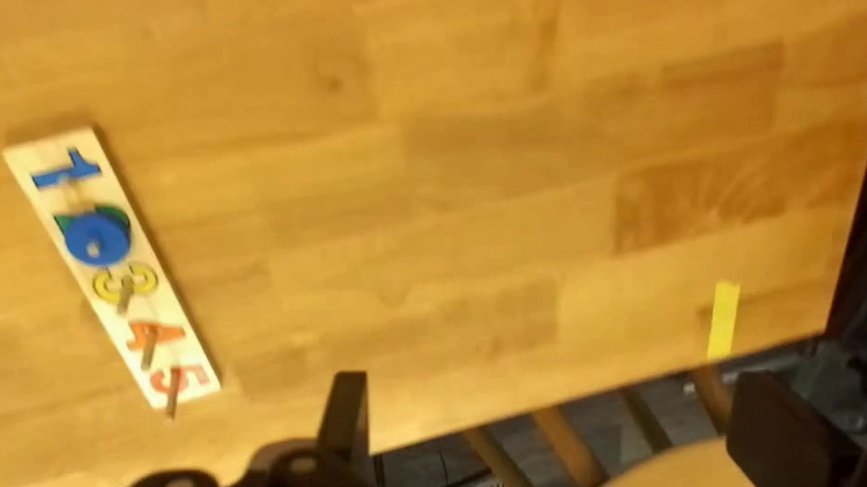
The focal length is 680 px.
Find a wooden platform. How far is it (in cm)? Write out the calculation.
Position in the image: (157, 308)
Edges: (47, 137), (180, 402)
Size in pixels = √((180 − 47)² + (402 − 137)²) = 297 px
Real size ≈ 21.3 cm
Distance from the camera = focal length × real size ÷ size in pixels = 680 × 21.3 ÷ 297 = 48.8 cm
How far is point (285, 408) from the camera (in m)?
0.57
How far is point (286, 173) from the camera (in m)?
0.46
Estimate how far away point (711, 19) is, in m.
0.46
